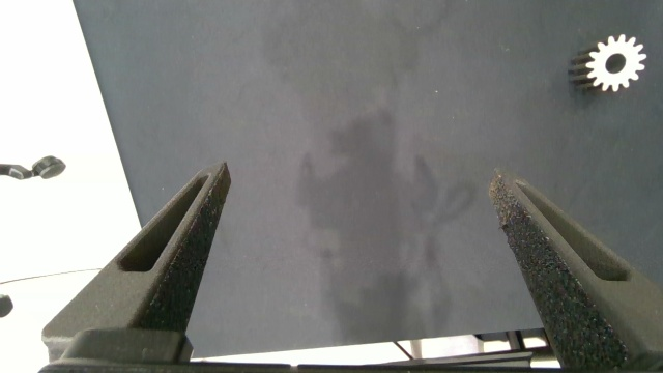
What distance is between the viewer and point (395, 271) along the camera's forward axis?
34.3cm

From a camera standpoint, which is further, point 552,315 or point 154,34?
point 154,34

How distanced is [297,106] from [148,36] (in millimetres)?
157

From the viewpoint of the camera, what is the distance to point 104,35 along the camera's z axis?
1.051 feet

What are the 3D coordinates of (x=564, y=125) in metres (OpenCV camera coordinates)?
(0.208, -0.054, 0.297)

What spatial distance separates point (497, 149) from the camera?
0.308m

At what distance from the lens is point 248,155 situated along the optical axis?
332mm

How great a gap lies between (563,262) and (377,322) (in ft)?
0.991

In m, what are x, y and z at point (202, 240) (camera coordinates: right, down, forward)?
(-0.038, 0.016, 0.099)

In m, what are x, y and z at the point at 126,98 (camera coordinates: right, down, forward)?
(-0.203, -0.087, 0.331)

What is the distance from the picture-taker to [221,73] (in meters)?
0.317

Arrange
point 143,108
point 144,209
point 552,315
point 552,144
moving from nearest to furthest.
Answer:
1. point 552,315
2. point 552,144
3. point 143,108
4. point 144,209

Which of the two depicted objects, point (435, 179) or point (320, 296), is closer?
point (435, 179)

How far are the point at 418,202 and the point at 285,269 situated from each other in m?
0.154

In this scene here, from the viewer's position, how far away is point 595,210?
1.018 feet

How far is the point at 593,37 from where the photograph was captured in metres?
0.281

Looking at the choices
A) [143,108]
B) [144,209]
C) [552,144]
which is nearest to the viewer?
[552,144]

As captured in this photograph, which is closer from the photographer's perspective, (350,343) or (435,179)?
(435,179)

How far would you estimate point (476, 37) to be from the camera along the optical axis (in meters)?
0.290

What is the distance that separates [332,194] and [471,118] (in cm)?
14.7

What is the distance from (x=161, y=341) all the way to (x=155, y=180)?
323 mm

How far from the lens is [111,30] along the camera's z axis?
319mm

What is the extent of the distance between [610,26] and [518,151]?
12.2cm
